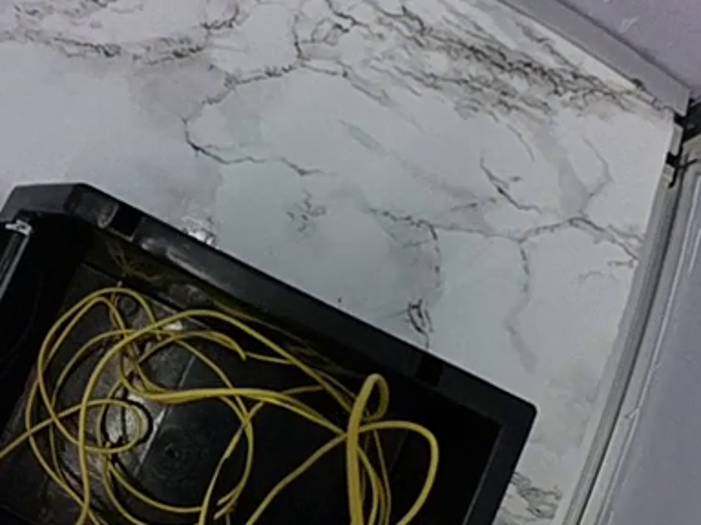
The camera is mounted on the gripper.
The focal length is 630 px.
Q: Does the camera see the surface at column 648, row 345 at a greater distance than the surface at column 265, row 254?
A: yes
Q: Could you estimate how far the surface at column 251, row 380 is from the camera?
A: From the viewpoint of this photo, the surface at column 251, row 380 is 22.6 cm away.
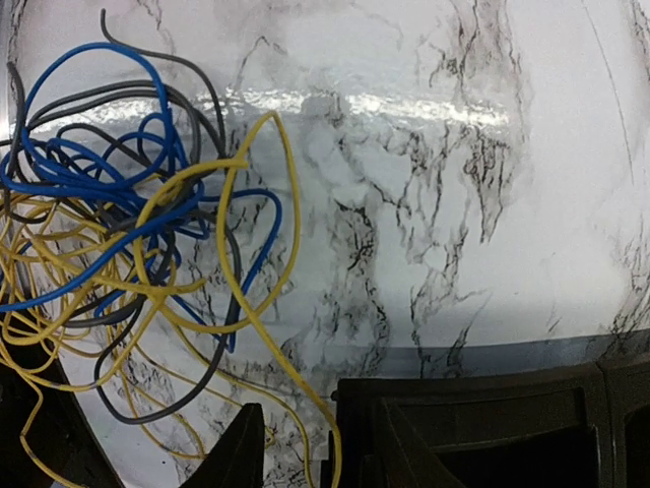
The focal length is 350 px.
Q: Does the camera see the surface at column 286, row 40 at a greater distance than the surface at column 599, row 301?
A: no
Q: Could you estimate how far the surface at column 42, row 437 is from the camera?
A: From the viewpoint of this photo, the surface at column 42, row 437 is 14.7 cm away.
